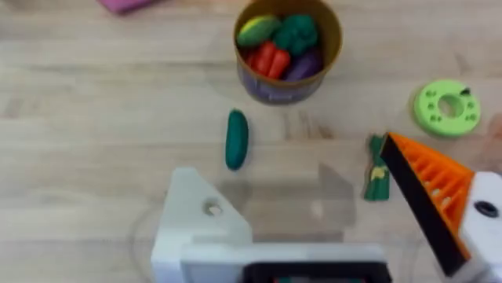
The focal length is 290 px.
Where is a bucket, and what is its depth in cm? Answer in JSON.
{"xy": [289, 43], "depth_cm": 40.3}
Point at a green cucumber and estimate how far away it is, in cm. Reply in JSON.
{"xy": [236, 139], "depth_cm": 40.7}
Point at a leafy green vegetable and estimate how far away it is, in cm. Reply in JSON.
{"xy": [376, 177], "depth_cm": 40.1}
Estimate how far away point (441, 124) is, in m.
0.419
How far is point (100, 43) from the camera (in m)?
0.490
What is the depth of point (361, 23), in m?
0.492
